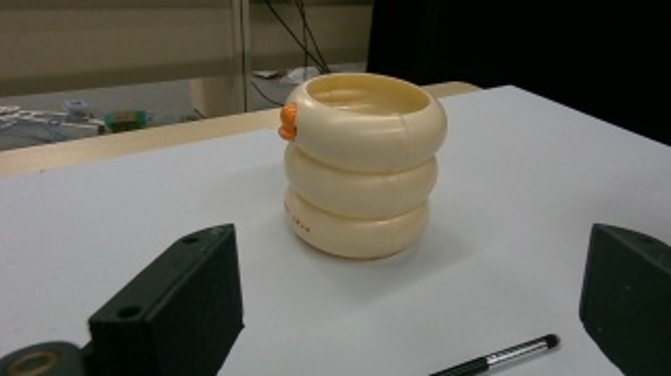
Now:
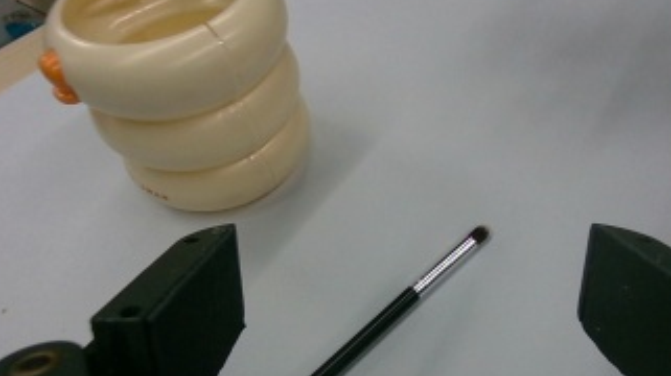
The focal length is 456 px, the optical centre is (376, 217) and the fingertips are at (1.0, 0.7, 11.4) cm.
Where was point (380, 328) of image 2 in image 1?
out of view
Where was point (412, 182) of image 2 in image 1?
[500, 287]
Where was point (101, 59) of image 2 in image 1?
[321, 115]
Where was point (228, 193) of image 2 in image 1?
[354, 243]
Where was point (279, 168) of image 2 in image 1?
[398, 240]
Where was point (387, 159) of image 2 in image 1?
[483, 266]
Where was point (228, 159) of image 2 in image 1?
[368, 216]
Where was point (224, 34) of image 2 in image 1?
[408, 125]
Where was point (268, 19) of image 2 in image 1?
[436, 129]
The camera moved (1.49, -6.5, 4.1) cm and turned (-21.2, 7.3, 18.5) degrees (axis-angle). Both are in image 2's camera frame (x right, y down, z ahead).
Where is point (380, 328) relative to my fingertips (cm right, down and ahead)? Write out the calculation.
Same point in image 1: out of view, so can't triangulate
Estimated depth ≈ 20.1 cm
Right of the camera = (x - centre x) * depth / focal length = (380 - 376) * 20.1 / 456 = 0.2 cm
Down from the camera = (y - centre y) * depth / focal length = (328 - 217) * 20.1 / 456 = 4.9 cm
From the fingertips = (right, down, depth) - fingertips = (0.2, 4.9, 20.1) - (1.0, 0.7, 11.4) = (-0.8, 4.2, 8.7) cm
Between the fingers? no
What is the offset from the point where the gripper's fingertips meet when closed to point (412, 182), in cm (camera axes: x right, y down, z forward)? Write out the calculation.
Same point in image 1: (500, 287)
Lens distortion: small
Without the rotation = (500, 287) rotated by (21.2, -7.3, -18.5) degrees = (430, 85)
Parallax in y = 85 - 182 = -97 px
Pixels from centre = 85 - 217 = -132 px
Depth = (focal length * move down - pixels from centre * move ahead) / parallax = (456 * (-6.5) - (-132) * 4.1) / (-97) = (-2964 - (-541.2)) / (-97) = -2422.8 / (-97) = 25.0 cm
Right of the camera = (x - centre x) * depth / focal length = (412 - 376) * 25.0 / 456 = 2.0 cm
Down from the camera = (y - centre y) * depth / focal length = (182 - 217) * 25.0 / 456 = -1.9 cm
From the fingertips = (right, down, depth) - fingertips = (2.0, -1.9, 25.0) - (1.0, 0.7, 11.4) = (1.0, -2.6, 13.6) cm
Between the fingers? no
